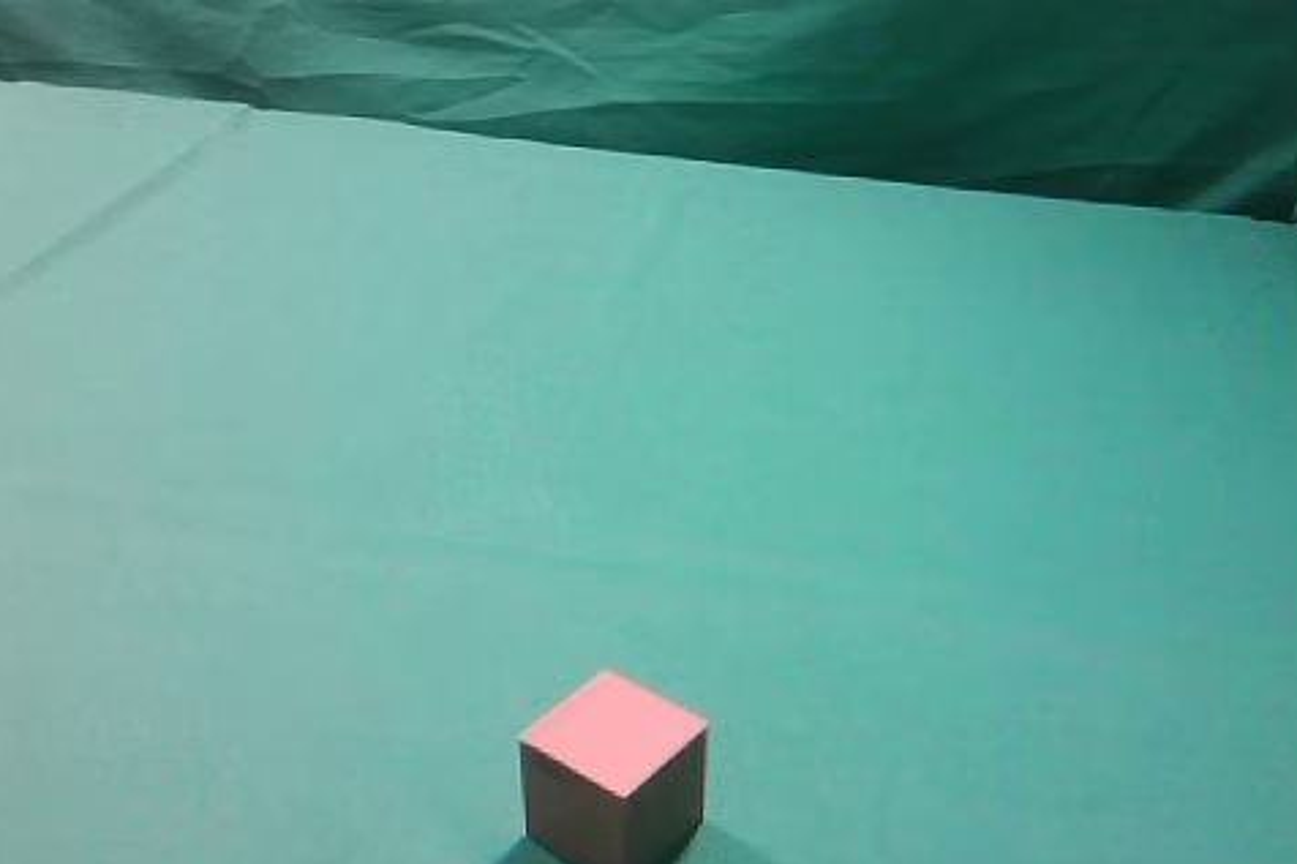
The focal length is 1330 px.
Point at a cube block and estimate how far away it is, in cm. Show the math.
Position in the image: (617, 756)
Edge pixels: (568, 861), (656, 695)
Apparent size = √((656 - 568)² + (861 - 695)²) = 188 px
Real size ≈ 4.1 cm
Distance = focal length · real size / apparent size = 1330 · 4.1 / 188 = 29.0 cm
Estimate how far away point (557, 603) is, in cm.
35.5
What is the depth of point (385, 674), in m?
0.333
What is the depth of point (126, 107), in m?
0.576
